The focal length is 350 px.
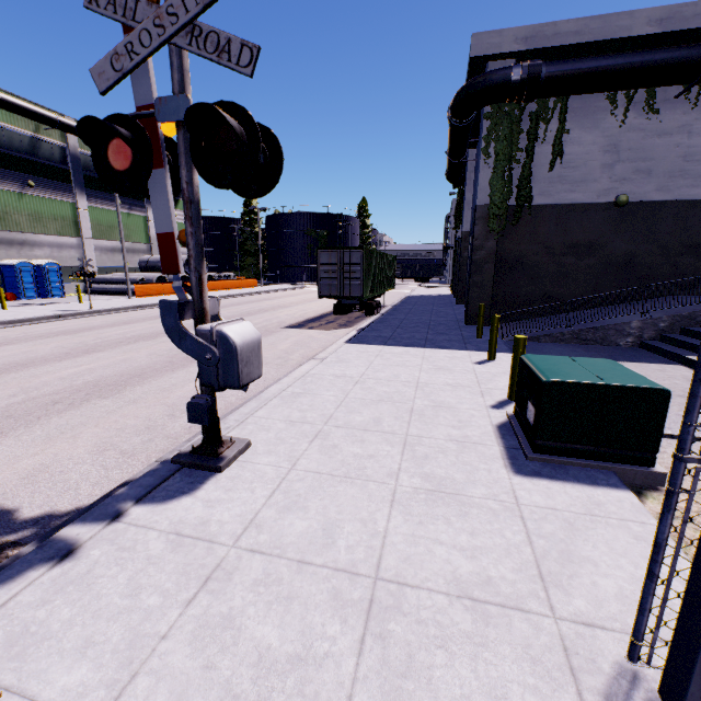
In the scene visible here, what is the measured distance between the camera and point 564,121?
13273 mm

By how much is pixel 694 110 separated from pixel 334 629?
18.9 m

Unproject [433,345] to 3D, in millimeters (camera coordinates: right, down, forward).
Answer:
(2625, -156, 11125)

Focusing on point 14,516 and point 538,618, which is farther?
point 14,516

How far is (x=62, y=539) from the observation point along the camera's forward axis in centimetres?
304

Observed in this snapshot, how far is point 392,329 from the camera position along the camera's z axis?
46.4ft

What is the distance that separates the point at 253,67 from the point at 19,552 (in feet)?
16.1

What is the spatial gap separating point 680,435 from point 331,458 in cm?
339

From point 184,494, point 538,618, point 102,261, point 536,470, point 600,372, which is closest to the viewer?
point 538,618

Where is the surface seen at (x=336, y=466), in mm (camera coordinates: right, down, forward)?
(-166, 1405, 4262)

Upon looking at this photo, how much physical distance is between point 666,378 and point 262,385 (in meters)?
9.26

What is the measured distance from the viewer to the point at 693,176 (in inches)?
502

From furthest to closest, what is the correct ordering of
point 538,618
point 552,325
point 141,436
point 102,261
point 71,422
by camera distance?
point 102,261, point 552,325, point 71,422, point 141,436, point 538,618

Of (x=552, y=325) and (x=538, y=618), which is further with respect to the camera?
(x=552, y=325)

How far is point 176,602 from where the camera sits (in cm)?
250

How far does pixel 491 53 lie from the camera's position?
12602 mm

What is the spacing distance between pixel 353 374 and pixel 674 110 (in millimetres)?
15295

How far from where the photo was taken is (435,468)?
4.23 meters

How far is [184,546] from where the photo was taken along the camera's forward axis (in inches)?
119

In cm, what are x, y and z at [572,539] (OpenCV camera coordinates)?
(198, 169, 313)

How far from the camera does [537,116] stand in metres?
13.4

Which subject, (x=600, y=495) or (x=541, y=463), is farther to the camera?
(x=541, y=463)

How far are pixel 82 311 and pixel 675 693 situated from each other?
77.8 ft
